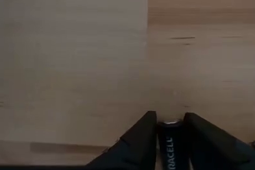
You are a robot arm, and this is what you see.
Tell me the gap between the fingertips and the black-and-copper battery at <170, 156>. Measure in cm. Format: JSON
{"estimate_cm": 2.1}
